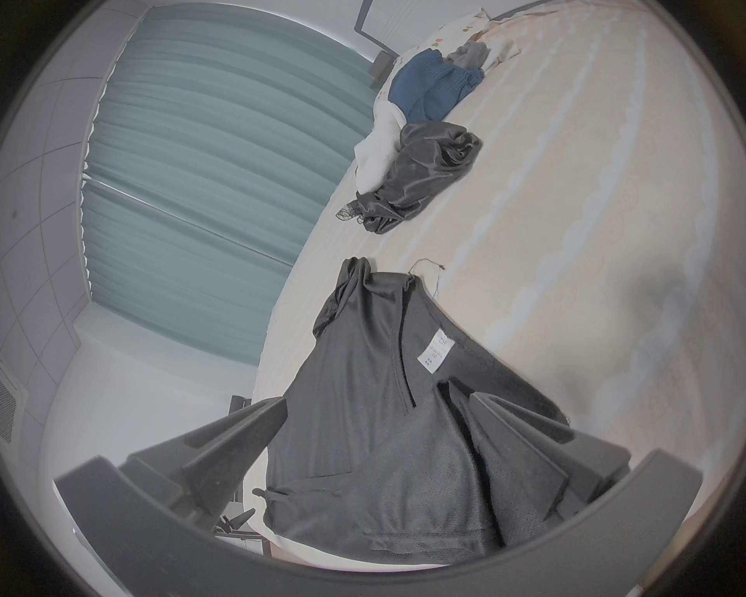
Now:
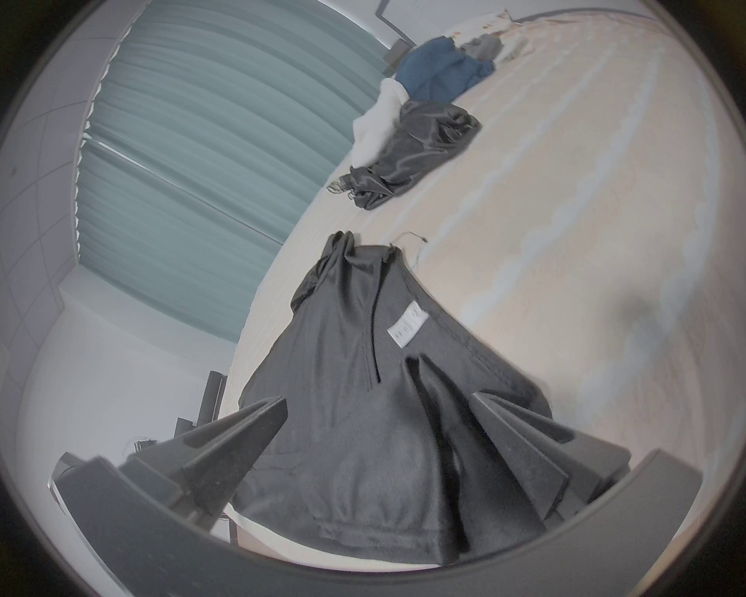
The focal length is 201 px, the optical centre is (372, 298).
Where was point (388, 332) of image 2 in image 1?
[418, 359]
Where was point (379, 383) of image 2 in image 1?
[414, 407]
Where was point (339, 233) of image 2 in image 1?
[354, 259]
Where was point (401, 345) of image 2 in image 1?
[431, 371]
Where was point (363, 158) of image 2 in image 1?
[368, 183]
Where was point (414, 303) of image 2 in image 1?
[440, 331]
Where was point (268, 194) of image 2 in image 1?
[273, 219]
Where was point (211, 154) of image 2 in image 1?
[212, 185]
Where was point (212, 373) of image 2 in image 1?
[234, 397]
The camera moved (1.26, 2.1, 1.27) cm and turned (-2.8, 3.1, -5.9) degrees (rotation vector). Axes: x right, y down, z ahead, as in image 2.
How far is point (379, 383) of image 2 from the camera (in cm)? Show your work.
Same point in image 1: (414, 407)
Lens distortion: too large to triangulate
Depth ≈ 14.8 cm
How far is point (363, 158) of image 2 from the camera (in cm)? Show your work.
Same point in image 1: (368, 183)
Lens distortion: too large to triangulate
Depth ≈ 29.2 cm
